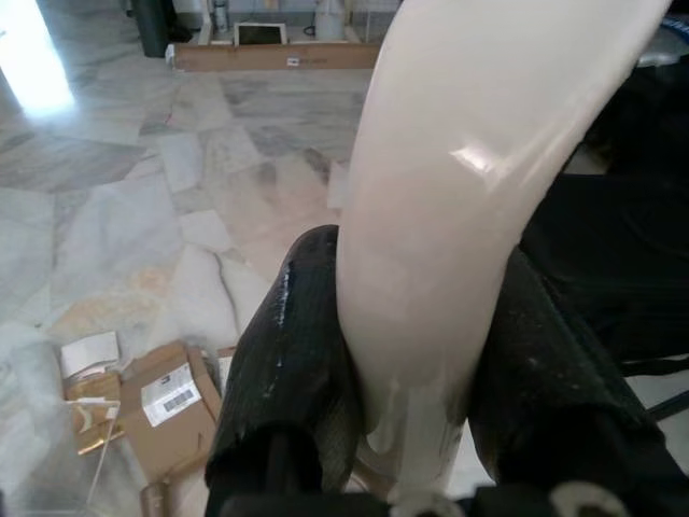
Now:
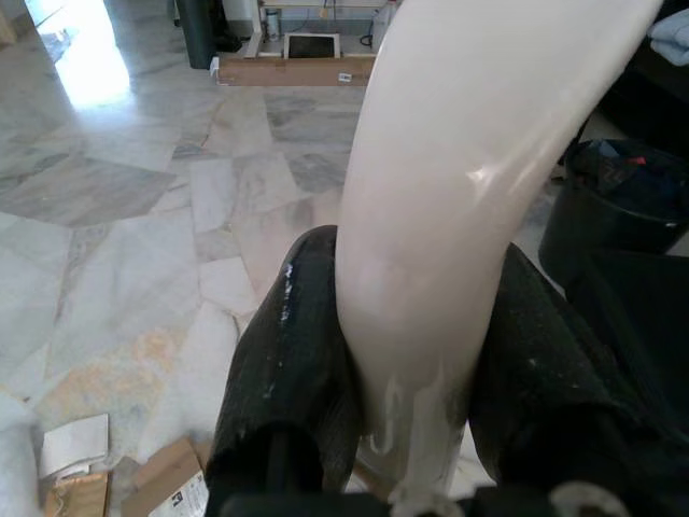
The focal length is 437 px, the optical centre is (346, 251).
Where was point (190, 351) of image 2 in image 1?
[179, 281]
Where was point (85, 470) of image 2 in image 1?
[101, 371]
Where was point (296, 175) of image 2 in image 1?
[257, 143]
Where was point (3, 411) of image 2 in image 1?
[19, 336]
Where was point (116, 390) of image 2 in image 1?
[119, 314]
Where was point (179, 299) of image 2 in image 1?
[164, 244]
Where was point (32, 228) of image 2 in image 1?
[14, 196]
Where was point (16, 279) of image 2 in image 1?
[8, 237]
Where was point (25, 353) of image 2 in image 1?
[29, 293]
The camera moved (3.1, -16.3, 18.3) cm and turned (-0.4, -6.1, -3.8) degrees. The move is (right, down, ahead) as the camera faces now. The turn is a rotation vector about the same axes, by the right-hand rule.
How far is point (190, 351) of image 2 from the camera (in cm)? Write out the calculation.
Match in image 1: (179, 281)
Lens distortion: small
With the camera's turn undone = (179, 281) rotated by (0.4, 6.1, 3.8) degrees = (229, 268)
Shift in y = 268 - 351 = -83 px
Pixels from centre = 268 - 251 = 17 px
Depth = (focal length × move down - pixels from centre × move ahead) / shift = (437 × (-16.3) - 17 × 18.3) / (-83) = (-7123.1 - 311.1) / (-83) = -7434.2 / (-83) = 89.6 cm
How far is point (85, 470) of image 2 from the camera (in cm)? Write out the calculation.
Match in image 1: (101, 371)
Lens distortion: small
With the camera's turn undone = (101, 371) rotated by (0.4, 6.1, 3.8) degrees = (152, 347)
Shift in y = 347 - 470 = -123 px
Pixels from centre = 347 - 251 = 96 px
Depth = (focal length × move down - pixels from centre × move ahead) / shift = (437 × (-16.3) - 96 × 18.3) / (-123) = (-7123.1 - 1756.8) / (-123) = -8879.9 / (-123) = 72.2 cm
